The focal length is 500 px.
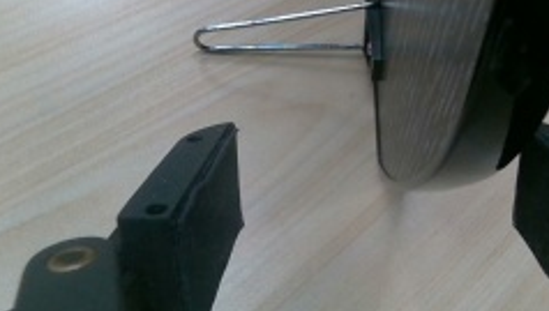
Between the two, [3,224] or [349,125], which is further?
[349,125]

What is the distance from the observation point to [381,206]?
18.2cm

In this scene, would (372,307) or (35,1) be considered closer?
(372,307)

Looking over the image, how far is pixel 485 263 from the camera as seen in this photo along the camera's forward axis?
0.175 m

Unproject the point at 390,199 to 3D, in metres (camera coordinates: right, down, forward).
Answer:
(0.043, 0.016, 0.184)

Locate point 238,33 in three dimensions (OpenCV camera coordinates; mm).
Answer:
(-15, -52, 215)

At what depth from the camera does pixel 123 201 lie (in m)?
0.174

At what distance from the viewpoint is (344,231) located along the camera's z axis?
17.6cm

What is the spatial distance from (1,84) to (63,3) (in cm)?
4.4

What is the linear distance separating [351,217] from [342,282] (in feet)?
0.077

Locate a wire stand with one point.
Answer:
(287, 33)

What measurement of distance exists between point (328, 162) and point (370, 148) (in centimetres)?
1.8

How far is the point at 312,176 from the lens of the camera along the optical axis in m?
0.185

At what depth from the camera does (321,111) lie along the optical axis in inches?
7.84

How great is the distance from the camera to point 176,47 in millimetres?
207

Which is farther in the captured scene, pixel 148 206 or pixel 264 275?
pixel 264 275

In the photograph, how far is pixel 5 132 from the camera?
18.2 centimetres

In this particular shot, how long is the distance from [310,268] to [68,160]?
0.296 ft
